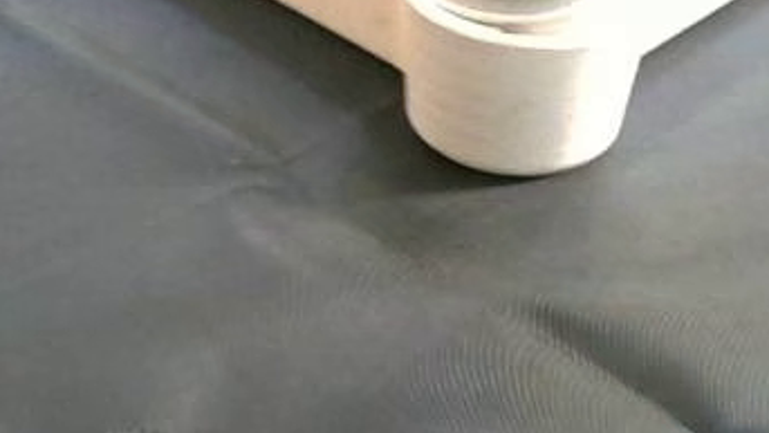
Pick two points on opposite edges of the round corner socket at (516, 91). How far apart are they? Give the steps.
Real size ≈ 5.5 cm
Edge pixels: (402, 57), (619, 123)
Apparent size = √((619 - 402)² + (123 - 57)²) = 227 px
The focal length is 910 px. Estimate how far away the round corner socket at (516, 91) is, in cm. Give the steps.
Distance from the camera = focal length × real size / apparent size = 910 × 5.5 / 227 = 22.0 cm
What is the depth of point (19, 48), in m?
0.263
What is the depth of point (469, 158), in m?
0.222
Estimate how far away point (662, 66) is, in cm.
25.8
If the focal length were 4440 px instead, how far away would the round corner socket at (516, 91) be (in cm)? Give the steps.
Distance from the camera = focal length × real size / apparent size = 4440 × 5.5 / 227 = 107.6 cm
